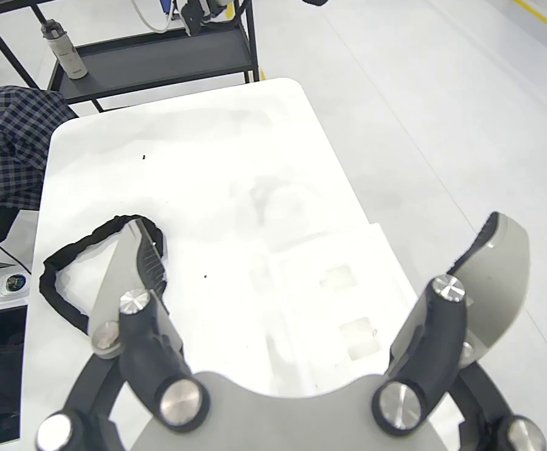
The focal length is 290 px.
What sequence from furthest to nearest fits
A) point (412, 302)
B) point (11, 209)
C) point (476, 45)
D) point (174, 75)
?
point (476, 45) > point (174, 75) > point (11, 209) > point (412, 302)

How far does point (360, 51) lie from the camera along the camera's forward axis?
5.483ft

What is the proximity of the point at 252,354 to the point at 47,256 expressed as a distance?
40.3 centimetres

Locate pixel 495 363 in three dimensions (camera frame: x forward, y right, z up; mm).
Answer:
(894, 730, -466)

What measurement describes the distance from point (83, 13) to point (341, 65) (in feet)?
6.610

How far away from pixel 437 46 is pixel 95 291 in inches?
84.96

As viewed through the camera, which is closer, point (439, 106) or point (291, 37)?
point (439, 106)

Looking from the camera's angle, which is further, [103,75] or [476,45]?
[476,45]

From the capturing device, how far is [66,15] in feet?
6.982

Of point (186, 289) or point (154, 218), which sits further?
point (154, 218)

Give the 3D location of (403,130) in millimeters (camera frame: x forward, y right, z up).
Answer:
(1354, 639, 466)

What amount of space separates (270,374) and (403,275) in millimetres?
249

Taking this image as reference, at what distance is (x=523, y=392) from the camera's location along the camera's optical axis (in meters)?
0.850

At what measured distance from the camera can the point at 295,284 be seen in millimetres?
449

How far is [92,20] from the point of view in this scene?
6.751ft

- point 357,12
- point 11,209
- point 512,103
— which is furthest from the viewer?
point 357,12

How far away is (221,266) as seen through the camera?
511 mm

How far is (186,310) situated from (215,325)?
53 millimetres

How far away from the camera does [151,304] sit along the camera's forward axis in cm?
9.1

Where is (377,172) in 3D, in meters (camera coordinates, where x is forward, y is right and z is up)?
(1.259, 0.462, 0.236)

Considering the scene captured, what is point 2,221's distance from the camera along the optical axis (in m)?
0.754

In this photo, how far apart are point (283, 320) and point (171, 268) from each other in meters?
0.208

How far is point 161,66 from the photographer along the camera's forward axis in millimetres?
1122
